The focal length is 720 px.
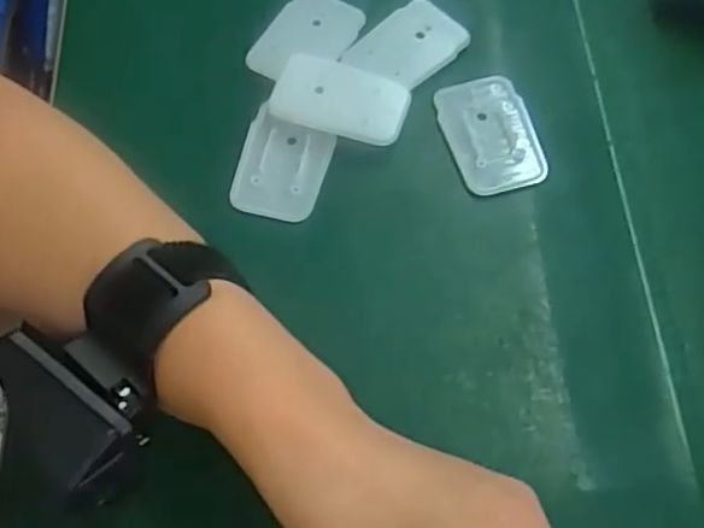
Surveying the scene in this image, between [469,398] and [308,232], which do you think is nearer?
[469,398]

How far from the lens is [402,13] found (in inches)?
15.80

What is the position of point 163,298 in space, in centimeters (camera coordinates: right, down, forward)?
(-6.3, 1.1, 24.1)

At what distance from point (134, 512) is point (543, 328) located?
196 mm

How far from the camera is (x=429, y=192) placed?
370 mm

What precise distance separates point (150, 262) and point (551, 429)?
18.6 centimetres

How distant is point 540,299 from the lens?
0.344 meters

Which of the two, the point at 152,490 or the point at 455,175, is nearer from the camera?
the point at 152,490

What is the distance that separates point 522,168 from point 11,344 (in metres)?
0.248

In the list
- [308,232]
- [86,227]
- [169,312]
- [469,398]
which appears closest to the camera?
[169,312]

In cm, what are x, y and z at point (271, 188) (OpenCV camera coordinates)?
(-4.0, -3.8, 36.6)

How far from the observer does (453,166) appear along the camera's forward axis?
37.3 centimetres

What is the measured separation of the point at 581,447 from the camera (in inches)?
12.29

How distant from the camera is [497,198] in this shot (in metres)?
0.366

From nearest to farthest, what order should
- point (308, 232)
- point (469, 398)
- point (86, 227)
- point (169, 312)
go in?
point (169, 312)
point (86, 227)
point (469, 398)
point (308, 232)

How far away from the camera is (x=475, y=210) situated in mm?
363

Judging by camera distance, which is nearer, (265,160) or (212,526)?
(212,526)

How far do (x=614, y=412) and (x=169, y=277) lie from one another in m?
0.198

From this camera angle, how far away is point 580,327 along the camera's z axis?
1.103 ft

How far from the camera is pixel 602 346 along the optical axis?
0.328 m

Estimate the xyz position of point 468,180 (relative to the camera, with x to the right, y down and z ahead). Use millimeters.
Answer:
(59, -43, 368)

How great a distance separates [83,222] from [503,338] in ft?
0.620
